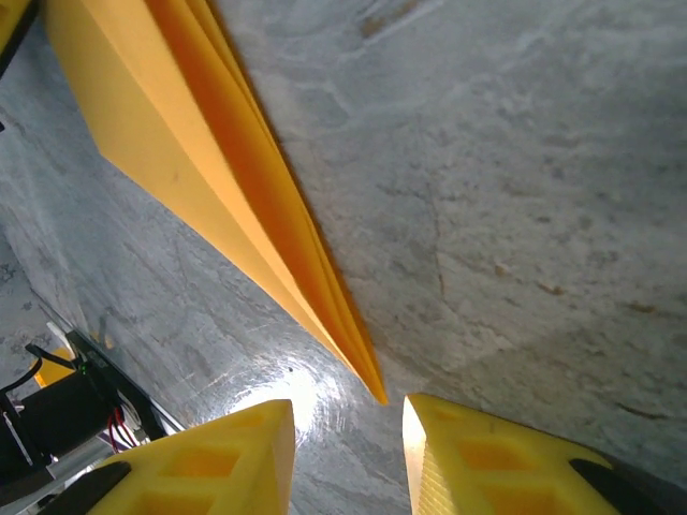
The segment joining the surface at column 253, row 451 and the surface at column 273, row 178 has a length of 6 cm.
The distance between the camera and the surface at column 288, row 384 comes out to 13 cm.
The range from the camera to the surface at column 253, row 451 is 7 cm.
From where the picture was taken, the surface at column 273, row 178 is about 9 cm away.
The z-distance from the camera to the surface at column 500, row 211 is 6 cm.
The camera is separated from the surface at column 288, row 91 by 8 cm.
